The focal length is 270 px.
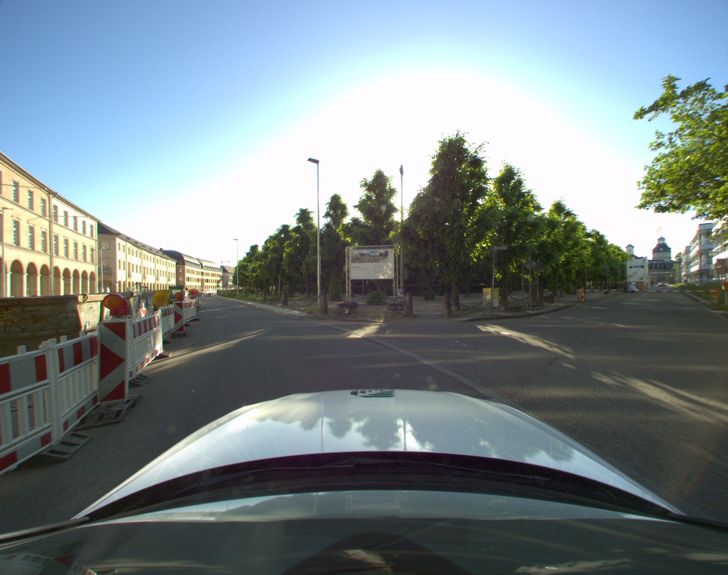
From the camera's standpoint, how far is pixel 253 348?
7.14m

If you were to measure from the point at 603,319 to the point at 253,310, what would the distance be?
1962 cm

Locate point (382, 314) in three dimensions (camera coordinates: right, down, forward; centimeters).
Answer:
(67, 140, 1341)

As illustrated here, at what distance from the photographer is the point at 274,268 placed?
3512cm

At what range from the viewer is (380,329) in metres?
9.51

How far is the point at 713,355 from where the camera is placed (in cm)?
553

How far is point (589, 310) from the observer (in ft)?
49.3

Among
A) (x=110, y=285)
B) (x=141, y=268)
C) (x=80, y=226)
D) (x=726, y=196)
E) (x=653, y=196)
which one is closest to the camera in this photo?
(x=653, y=196)

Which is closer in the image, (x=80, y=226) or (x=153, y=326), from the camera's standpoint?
(x=153, y=326)

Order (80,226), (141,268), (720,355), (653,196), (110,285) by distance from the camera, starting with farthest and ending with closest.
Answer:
(141,268)
(110,285)
(80,226)
(653,196)
(720,355)

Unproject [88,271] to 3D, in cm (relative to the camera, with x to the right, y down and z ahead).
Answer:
(-4540, -238, 4398)

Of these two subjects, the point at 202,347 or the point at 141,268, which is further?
the point at 141,268

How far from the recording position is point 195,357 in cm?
629

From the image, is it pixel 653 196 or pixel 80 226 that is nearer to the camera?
pixel 653 196

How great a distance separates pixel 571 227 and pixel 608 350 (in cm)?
2649

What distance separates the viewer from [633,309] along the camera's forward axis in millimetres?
15003

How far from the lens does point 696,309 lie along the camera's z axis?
14958mm

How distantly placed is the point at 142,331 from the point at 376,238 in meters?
14.0

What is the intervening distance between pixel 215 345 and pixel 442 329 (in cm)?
708

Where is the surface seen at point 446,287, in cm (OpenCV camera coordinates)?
(1126, 16, 3963)

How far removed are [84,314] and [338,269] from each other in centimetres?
2155

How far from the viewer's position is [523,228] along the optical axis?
17.7 m

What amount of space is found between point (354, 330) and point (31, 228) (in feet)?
139
